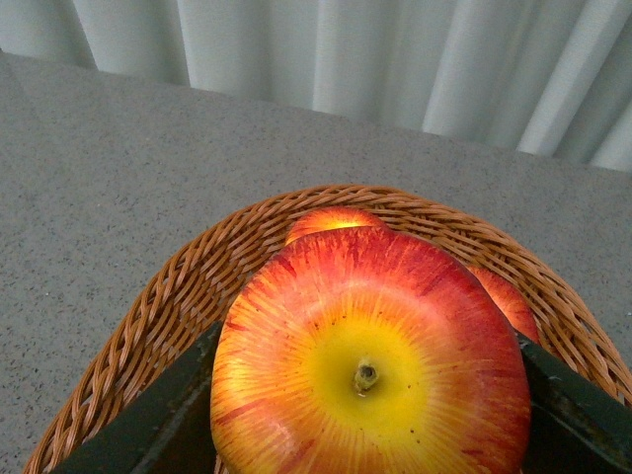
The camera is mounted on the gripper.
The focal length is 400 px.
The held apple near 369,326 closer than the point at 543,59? Yes.
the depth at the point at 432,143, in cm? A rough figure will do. 45 cm.
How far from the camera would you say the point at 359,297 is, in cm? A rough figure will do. 7 cm.
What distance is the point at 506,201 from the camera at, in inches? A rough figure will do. 15 in.
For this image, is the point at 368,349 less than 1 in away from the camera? No.
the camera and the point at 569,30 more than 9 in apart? Yes.
